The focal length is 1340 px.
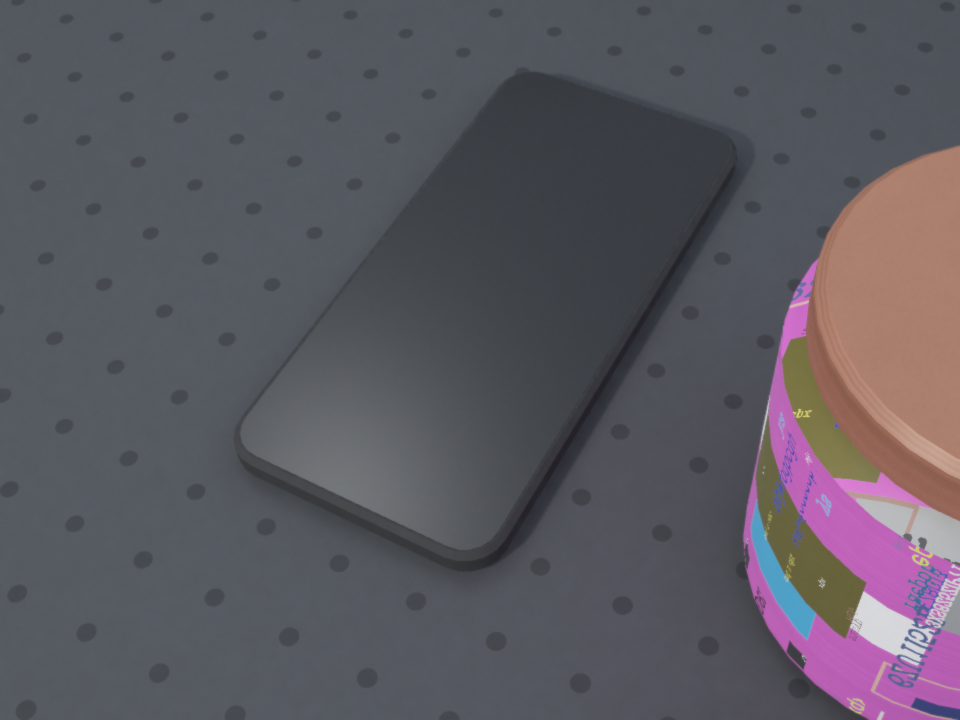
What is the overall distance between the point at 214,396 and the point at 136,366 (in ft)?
0.080

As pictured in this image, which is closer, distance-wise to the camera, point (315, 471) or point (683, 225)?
point (315, 471)

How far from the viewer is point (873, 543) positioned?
0.768 feet

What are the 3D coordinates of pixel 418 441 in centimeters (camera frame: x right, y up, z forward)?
(-1.5, -2.0, 32.5)

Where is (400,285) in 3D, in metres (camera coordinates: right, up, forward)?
(-0.021, 0.020, 0.355)

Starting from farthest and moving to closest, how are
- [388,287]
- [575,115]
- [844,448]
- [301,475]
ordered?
1. [575,115]
2. [388,287]
3. [301,475]
4. [844,448]

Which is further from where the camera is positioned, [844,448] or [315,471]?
[315,471]

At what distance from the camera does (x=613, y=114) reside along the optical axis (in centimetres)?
38.9

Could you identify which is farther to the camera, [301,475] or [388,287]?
[388,287]

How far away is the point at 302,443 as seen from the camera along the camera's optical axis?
1.072 ft

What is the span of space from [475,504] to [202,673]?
7.2 cm

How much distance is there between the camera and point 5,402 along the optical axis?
1.147 ft

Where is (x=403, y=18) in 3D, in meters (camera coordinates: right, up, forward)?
(-0.025, 0.110, 0.432)

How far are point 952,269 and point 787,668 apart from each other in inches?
4.08

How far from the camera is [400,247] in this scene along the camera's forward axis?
363 millimetres

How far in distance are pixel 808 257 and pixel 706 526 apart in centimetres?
8.9

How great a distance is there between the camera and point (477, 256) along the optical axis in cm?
35.9

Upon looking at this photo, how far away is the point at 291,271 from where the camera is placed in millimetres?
371

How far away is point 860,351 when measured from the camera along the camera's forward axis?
0.225 meters

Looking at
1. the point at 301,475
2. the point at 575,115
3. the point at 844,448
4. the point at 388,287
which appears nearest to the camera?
the point at 844,448

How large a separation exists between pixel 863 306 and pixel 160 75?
0.875ft

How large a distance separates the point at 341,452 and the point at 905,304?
14.6cm

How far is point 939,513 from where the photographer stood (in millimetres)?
223
